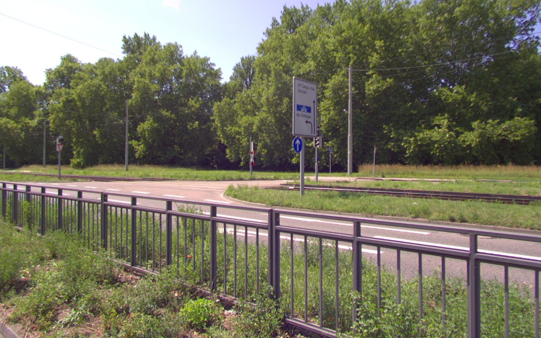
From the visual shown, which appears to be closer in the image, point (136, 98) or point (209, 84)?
point (136, 98)

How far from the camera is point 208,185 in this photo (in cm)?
2570

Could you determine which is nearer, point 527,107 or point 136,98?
point 527,107

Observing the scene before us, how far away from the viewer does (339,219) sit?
35.8 ft

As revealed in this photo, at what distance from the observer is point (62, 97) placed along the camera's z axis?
64208 millimetres

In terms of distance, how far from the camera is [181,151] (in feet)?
207

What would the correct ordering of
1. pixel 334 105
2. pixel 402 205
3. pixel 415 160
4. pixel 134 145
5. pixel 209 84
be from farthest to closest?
pixel 209 84, pixel 134 145, pixel 334 105, pixel 415 160, pixel 402 205

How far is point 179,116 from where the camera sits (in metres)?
62.8

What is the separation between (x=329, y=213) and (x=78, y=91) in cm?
6840

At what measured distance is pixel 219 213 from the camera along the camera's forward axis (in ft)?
37.7

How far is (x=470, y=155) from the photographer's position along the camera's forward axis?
38965mm

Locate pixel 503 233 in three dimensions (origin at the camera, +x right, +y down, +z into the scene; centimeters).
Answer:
(525, 141, 870)

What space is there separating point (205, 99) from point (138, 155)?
639 inches

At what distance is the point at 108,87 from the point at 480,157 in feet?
201

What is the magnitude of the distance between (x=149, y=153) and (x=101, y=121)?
12.3 metres

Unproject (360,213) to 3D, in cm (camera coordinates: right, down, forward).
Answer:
(273, 130, 1144)

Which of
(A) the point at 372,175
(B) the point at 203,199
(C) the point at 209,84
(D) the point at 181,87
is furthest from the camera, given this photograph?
(C) the point at 209,84

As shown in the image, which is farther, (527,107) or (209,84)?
(209,84)

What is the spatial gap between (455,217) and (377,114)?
120 ft

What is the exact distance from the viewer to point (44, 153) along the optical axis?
223 ft

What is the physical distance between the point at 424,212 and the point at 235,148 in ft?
146

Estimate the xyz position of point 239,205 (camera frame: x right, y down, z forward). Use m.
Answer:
(-1.25, 1.37, 14.41)

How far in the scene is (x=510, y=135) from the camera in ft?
124
